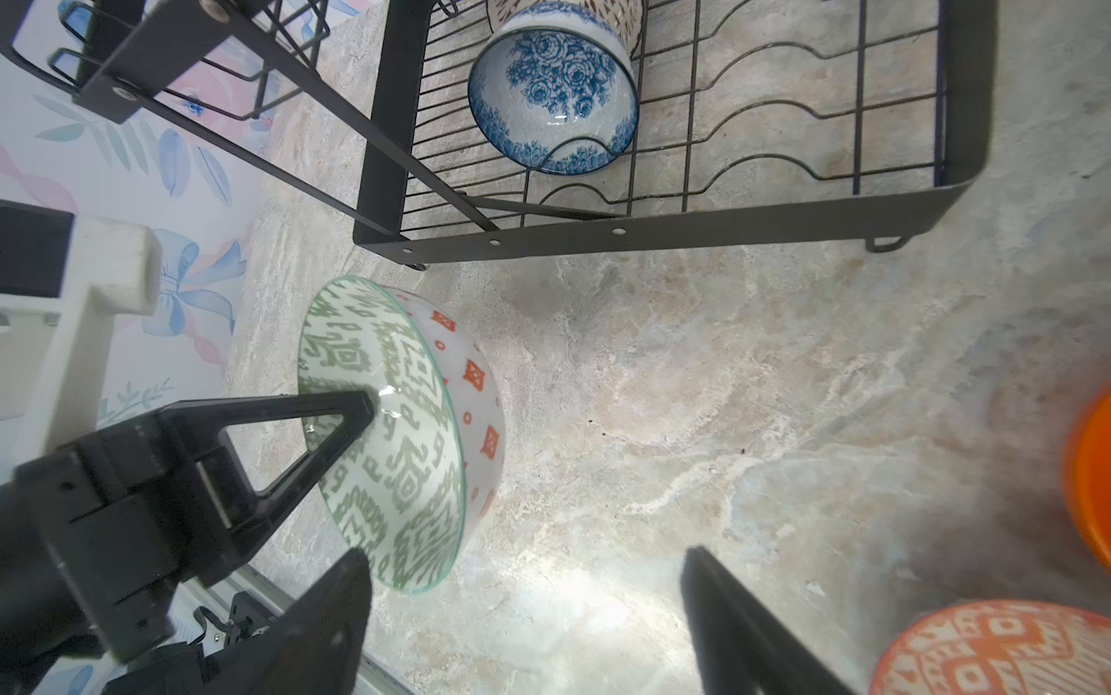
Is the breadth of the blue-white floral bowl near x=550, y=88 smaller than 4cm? no
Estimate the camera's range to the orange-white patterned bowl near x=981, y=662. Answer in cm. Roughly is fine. 18
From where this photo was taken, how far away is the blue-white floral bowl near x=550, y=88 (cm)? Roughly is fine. 30
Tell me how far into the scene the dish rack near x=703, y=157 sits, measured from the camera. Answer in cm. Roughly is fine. 28
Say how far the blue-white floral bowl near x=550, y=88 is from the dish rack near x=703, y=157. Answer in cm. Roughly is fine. 13
